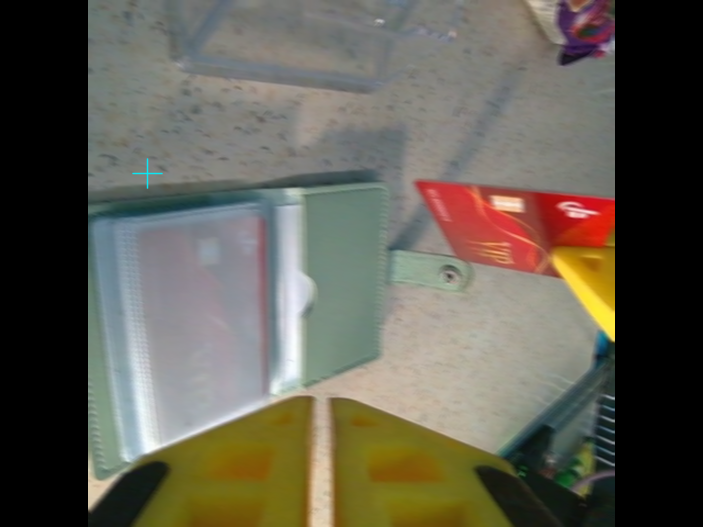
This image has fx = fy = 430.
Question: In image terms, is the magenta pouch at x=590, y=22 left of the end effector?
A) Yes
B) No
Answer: B

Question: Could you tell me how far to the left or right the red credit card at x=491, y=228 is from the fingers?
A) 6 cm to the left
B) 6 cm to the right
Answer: B

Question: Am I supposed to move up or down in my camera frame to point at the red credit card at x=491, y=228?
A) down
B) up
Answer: B

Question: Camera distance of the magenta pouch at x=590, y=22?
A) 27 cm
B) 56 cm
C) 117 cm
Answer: A

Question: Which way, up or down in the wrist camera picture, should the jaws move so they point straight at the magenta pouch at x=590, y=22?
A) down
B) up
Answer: B

